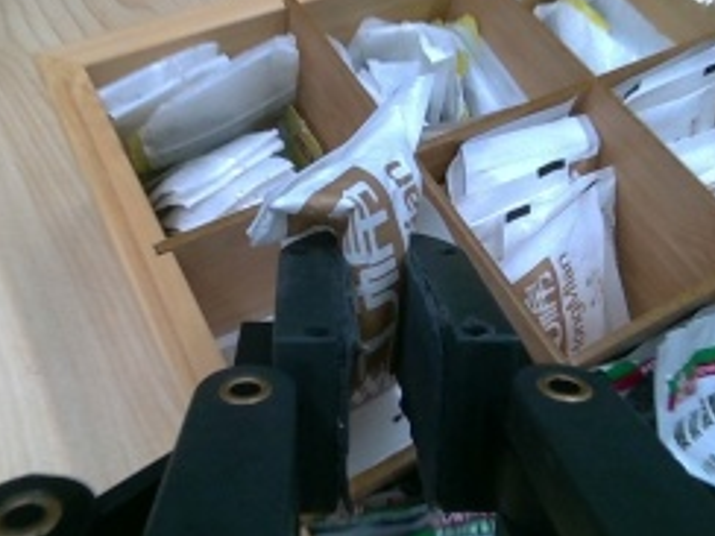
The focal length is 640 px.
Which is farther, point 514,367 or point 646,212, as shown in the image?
point 646,212

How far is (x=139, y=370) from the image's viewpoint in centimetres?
21.3

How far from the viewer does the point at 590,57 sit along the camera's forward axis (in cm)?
24.4

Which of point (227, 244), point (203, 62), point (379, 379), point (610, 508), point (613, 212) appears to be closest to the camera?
point (610, 508)

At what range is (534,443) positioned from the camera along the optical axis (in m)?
0.066

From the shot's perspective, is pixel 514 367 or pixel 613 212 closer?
pixel 514 367

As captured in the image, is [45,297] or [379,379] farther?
[45,297]

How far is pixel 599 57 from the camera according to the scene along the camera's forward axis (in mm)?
242

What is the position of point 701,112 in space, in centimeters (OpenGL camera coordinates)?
(11.9, 5.4, -22.6)

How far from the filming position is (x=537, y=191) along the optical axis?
0.190 meters

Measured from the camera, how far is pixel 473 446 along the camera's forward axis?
0.078m

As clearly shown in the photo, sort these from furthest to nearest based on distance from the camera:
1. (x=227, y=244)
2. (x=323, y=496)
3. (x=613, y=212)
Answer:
(x=613, y=212)
(x=227, y=244)
(x=323, y=496)

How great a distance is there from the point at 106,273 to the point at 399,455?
0.153 meters

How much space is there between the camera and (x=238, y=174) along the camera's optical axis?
191 mm

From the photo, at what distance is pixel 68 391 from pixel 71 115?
0.092 metres

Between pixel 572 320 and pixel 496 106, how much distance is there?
7.8 centimetres

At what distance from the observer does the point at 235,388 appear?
0.070m

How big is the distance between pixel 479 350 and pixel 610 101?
148 millimetres

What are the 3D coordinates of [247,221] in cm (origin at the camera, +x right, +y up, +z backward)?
(-2.8, 1.2, -16.0)

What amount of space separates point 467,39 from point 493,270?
4.29 inches

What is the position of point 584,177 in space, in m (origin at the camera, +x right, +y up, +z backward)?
(0.069, 0.028, -0.198)

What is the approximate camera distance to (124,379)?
0.211 meters

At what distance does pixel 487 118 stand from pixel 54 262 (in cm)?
16.1
